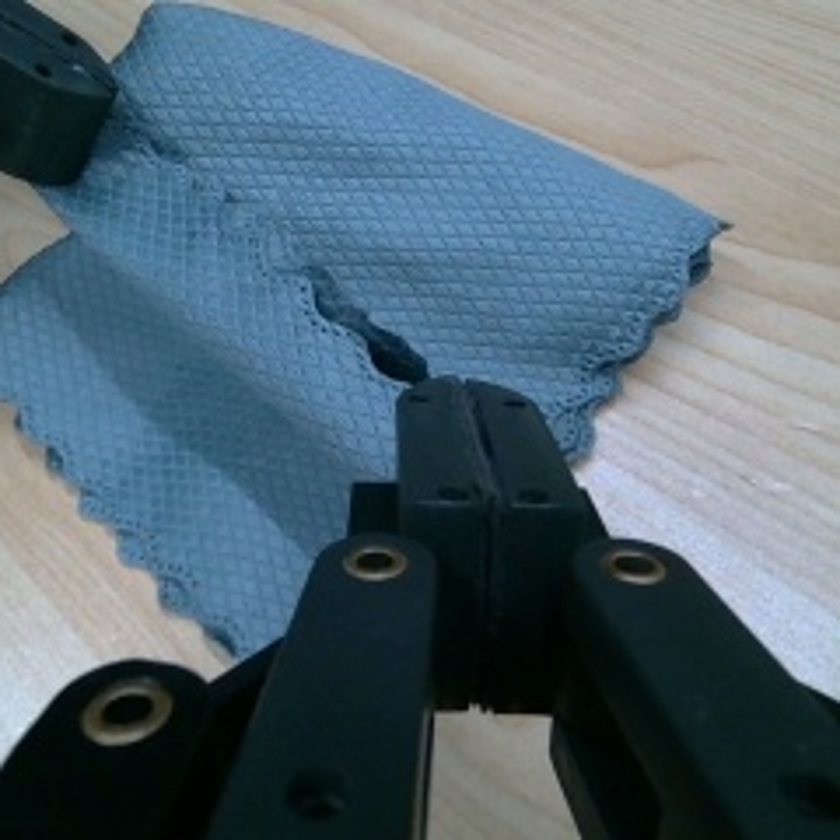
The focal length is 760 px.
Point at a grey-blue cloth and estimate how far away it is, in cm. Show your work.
Location: (341, 243)
Endpoints: (155, 567), (453, 98)
Size in the image = sqrt((453 - 155)^2 + (567 - 98)^2) = 556 px
Physical size ≈ 11.1 cm
Depth = focal length * physical size / size in the image = 760 * 11.1 / 556 = 15.2 cm
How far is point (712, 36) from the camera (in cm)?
21.0
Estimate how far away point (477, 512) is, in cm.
7.7
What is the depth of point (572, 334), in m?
0.140
